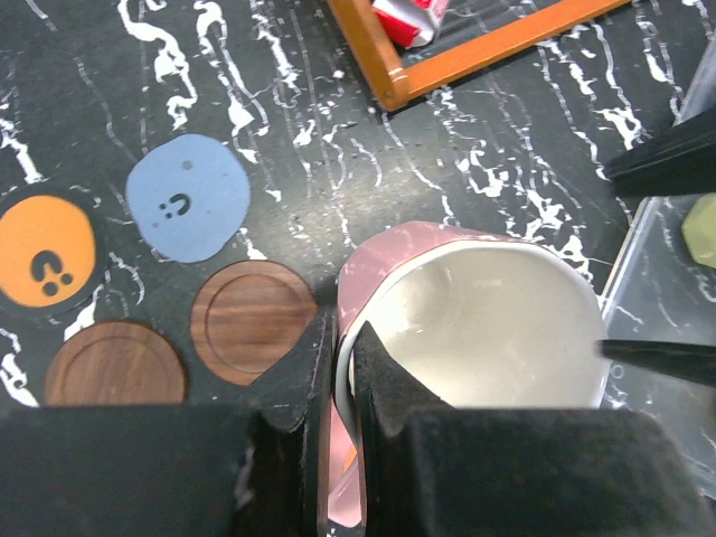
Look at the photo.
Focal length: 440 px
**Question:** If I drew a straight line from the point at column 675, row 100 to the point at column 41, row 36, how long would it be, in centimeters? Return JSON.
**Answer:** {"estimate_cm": 49.4}

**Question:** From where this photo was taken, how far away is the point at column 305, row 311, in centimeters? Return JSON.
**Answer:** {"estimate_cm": 31.4}

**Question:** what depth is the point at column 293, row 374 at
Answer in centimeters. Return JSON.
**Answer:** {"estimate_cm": 9.3}

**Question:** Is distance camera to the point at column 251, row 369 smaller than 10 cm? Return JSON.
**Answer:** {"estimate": false}

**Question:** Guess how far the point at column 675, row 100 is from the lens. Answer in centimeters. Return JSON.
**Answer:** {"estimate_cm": 37.0}

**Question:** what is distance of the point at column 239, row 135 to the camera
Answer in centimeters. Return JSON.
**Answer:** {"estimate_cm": 31.5}

